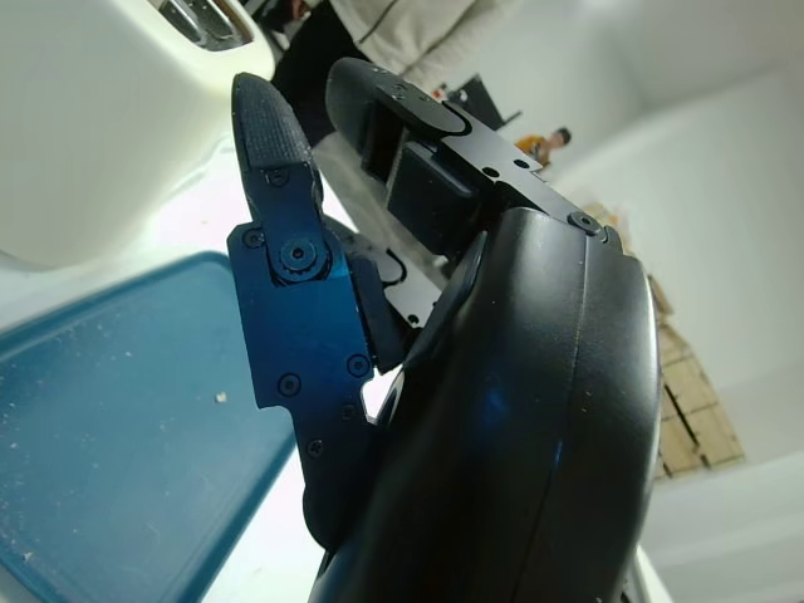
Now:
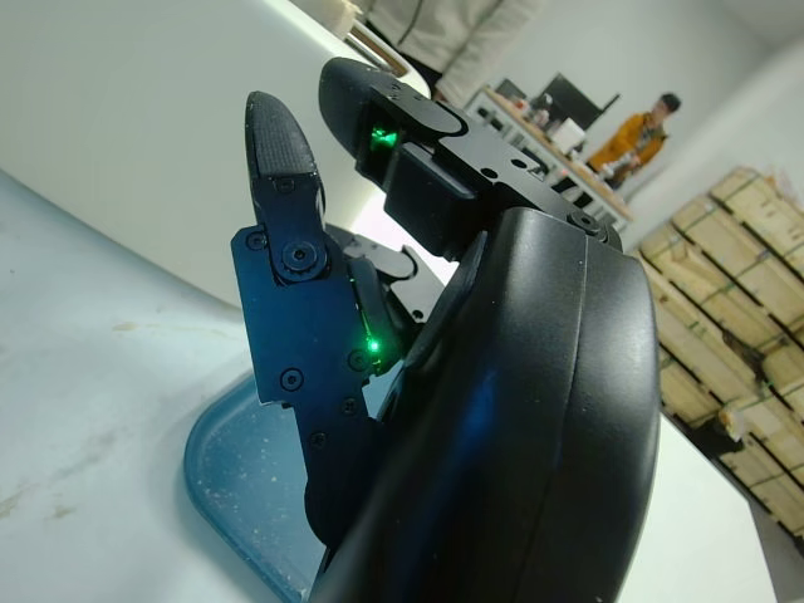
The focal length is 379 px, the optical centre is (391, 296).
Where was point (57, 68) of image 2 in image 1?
out of view
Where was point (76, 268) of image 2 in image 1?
out of view
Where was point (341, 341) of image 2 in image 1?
moved
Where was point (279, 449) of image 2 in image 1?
[35, 414]
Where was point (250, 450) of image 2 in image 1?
out of view
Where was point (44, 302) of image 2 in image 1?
out of view
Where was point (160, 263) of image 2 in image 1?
out of view
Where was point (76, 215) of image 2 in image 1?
out of view
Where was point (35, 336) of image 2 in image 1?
out of view
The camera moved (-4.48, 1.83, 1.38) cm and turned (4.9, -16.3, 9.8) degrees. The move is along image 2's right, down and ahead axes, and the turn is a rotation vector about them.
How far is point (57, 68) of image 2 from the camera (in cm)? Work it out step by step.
Same point in image 1: out of view, so can't triangulate
Estimated depth ~ 16.8 cm
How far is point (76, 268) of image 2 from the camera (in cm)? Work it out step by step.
Same point in image 1: out of view, so can't triangulate
Estimated depth ~ 20.4 cm
